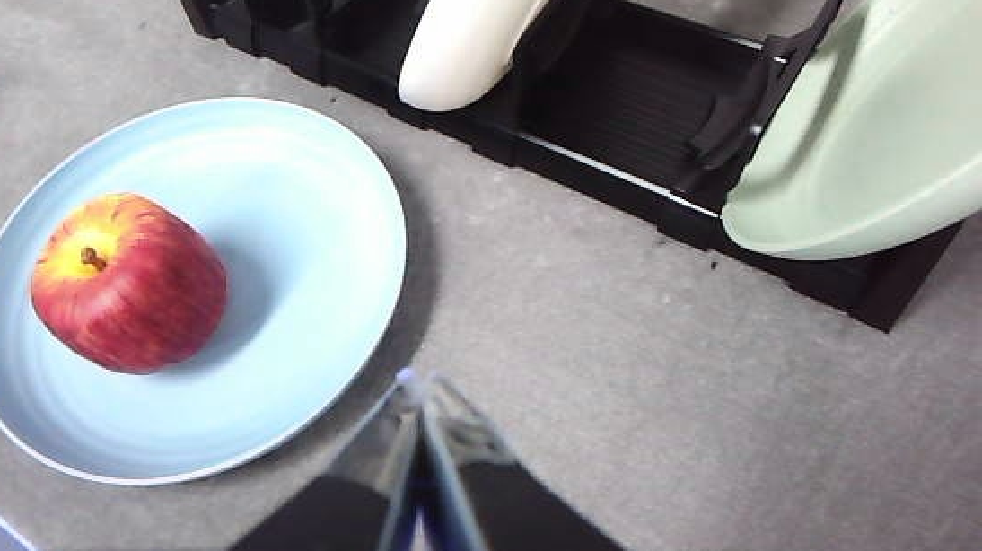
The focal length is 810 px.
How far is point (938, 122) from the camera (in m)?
0.298
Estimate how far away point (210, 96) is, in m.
0.457
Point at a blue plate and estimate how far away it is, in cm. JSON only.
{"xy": [284, 230], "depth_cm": 39.2}
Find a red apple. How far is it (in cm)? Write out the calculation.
Pixel: (130, 280)
Opposite edges: (50, 233), (209, 339)
Size in pixels = √((209 - 50)² + (339 - 233)²) = 191 px
Real size ≈ 7.6 cm
Depth = focal length × real size / size in pixels = 810 × 7.6 / 191 = 32.2 cm
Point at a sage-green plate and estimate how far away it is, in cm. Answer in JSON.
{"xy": [884, 122], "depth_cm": 33.5}
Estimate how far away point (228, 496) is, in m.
0.329
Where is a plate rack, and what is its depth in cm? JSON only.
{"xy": [623, 106], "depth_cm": 40.9}
